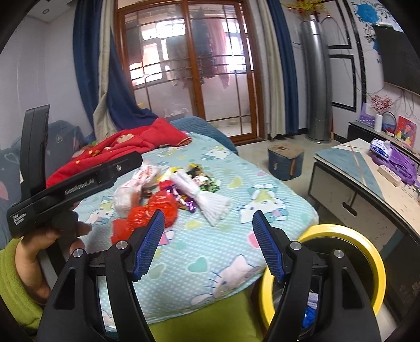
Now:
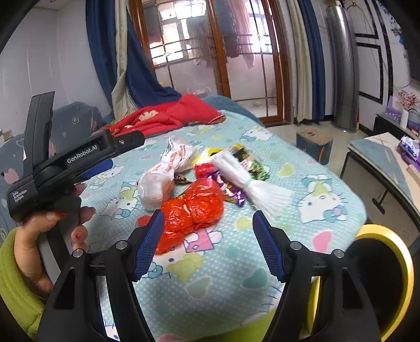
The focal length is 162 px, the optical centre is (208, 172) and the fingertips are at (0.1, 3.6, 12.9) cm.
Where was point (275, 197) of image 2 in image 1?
[216, 203]
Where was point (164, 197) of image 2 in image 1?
[132, 205]
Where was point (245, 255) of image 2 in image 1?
[191, 247]
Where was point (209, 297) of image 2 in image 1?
[162, 278]
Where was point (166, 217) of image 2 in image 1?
[132, 218]
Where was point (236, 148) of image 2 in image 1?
[191, 166]
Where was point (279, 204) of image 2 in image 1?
[219, 208]
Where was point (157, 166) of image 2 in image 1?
[128, 182]
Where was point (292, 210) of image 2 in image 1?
[234, 213]
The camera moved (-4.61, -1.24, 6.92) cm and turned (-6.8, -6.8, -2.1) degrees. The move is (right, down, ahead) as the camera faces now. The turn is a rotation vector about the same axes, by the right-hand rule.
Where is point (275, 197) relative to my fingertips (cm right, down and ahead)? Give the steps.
In image 1: (216, 203)
Lens distortion: too large to triangulate
Depth by eye ≈ 20.2 cm
Right of the camera ≈ 8.9 cm
Down from the camera ≈ 3.4 cm
From the fingertips = (right, down, depth) − fingertips = (8.9, 3.4, 20.2) − (0.1, 3.6, 12.9) = (8.8, -0.2, 7.3) cm
If I closed now, would that point be between the fingertips? no
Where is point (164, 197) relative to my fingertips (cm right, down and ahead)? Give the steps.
In image 1: (132, 205)
Lens distortion: too large to triangulate
Depth by eye ≈ 22.4 cm
Right of the camera ≈ -6.4 cm
Down from the camera ≈ 3.5 cm
From the fingertips = (right, down, depth) − fingertips = (-6.4, 3.5, 22.4) − (0.1, 3.6, 12.9) = (-6.5, -0.1, 9.5) cm
If I closed now, would that point be between the fingertips? no
